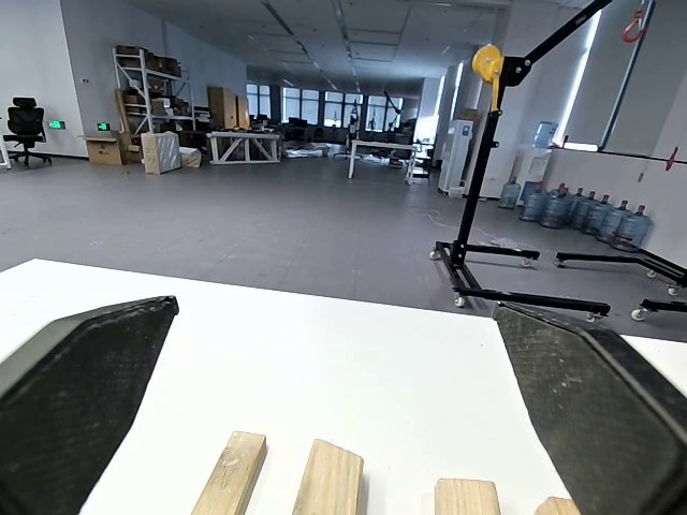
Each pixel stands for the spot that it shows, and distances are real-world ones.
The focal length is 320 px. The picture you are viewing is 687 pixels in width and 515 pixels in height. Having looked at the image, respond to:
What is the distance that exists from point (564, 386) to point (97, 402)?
94 mm

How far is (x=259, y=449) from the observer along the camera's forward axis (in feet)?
0.75

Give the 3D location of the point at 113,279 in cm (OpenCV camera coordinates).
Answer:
(-31.4, -0.2, 44.7)

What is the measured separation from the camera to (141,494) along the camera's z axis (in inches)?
8.03

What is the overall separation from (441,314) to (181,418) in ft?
1.05

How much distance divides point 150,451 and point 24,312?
27.0 cm

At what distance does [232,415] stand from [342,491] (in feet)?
0.36

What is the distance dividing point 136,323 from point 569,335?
9.5cm

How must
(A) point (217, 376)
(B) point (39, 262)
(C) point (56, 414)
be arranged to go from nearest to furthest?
(C) point (56, 414)
(A) point (217, 376)
(B) point (39, 262)

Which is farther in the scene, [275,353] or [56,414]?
[275,353]

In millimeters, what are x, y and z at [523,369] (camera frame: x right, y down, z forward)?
(45, 22, 82)

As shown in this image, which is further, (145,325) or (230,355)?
(230,355)

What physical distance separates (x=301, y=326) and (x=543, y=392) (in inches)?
12.80

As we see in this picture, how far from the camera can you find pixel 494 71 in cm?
178.5

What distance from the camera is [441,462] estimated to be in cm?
24.2

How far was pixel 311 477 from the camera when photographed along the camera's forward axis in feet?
0.68

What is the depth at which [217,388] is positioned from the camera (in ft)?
0.95

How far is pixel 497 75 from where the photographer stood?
1.78 metres

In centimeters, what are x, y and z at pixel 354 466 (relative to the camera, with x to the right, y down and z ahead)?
(0.8, 12.2, 21.6)

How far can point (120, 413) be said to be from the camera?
7.2cm

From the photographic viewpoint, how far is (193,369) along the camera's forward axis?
30.7cm

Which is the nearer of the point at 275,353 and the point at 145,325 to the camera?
the point at 145,325

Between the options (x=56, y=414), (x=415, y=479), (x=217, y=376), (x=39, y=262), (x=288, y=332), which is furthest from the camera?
(x=39, y=262)
